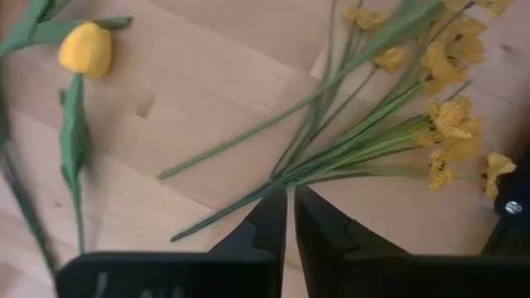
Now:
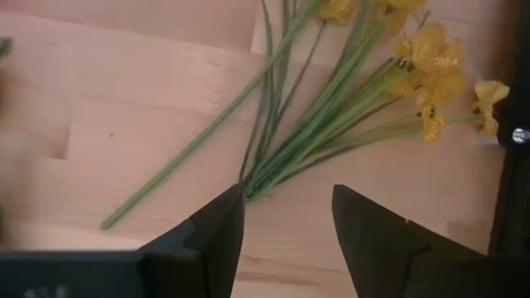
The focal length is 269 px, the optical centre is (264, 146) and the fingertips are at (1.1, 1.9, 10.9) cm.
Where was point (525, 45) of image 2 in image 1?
out of view
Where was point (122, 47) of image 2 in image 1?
[209, 45]
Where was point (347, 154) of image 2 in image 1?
[362, 178]
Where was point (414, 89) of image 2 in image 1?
[434, 143]
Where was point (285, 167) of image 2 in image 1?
[310, 174]
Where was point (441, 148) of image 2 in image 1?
[443, 197]
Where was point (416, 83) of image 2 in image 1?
[437, 139]
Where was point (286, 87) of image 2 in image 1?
[330, 111]
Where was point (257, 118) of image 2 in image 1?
[299, 130]
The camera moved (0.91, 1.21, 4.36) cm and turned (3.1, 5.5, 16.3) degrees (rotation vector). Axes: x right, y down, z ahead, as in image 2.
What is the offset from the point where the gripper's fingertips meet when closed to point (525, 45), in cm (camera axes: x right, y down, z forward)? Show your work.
Match in image 1: out of view, so can't triangulate
Depth ≈ 17.2 cm
Right of the camera ≈ 16.9 cm
Down from the camera ≈ -6.5 cm
Offset = (right, down, depth) - fingertips = (16.9, -6.5, 17.2) - (1.1, 1.9, 10.9) = (15.8, -8.4, 6.3) cm
Would closing now pinch that exact spot? no
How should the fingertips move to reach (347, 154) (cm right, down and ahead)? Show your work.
Match in image 1: (362, 178)
Lens distortion: small
Without the rotation = (362, 178) rotated by (-3.1, -5.5, -16.3) degrees = (341, 167)
Parallax in y = 167 - 154 = 13 px
Pixels from centre = 167 - 146 = 21 px
Depth = (focal length × move down - pixels from centre × move ahead) / parallax = (269 × 1.21 - 21 × 4.36) / 13 = (325.49 - 91.56) / 13 = 233.93 / 13 = 18.0 cm
Right of the camera = (x - centre x) × depth / focal length = (347 - 264) × 18.0 / 269 = 5.6 cm
Down from the camera = (y - centre y) × depth / focal length = (154 - 146) × 18.0 / 269 = 0.5 cm
Offset = (right, down, depth) - fingertips = (5.6, 0.5, 18.0) - (1.1, 1.9, 10.9) = (4.5, -1.4, 7.1) cm
Would closing now pinch that exact spot? no
